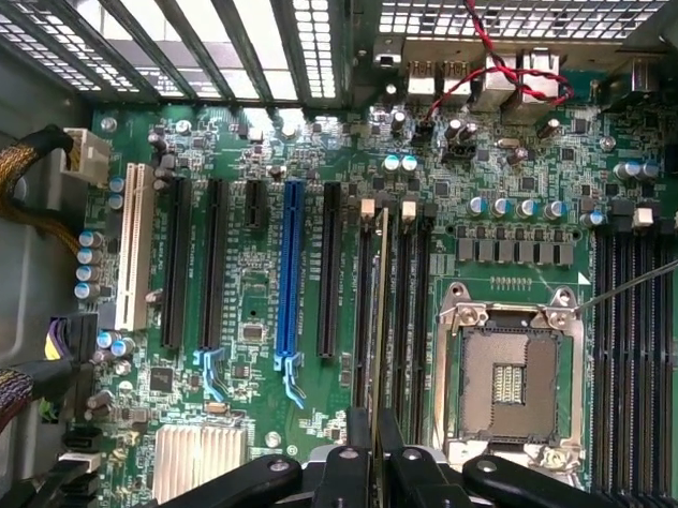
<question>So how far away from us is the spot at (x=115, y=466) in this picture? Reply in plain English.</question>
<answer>Close to 8.7 inches.</answer>
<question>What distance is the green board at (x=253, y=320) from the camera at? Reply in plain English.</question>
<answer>Estimated at 8.8 inches.</answer>
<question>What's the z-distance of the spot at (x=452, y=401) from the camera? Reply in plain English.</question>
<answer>Close to 8.6 inches.</answer>
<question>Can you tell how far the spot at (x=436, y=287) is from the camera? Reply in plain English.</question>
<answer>Around 8.8 inches.</answer>
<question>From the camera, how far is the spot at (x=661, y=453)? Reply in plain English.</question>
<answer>The spot at (x=661, y=453) sits about 8.3 inches away.</answer>
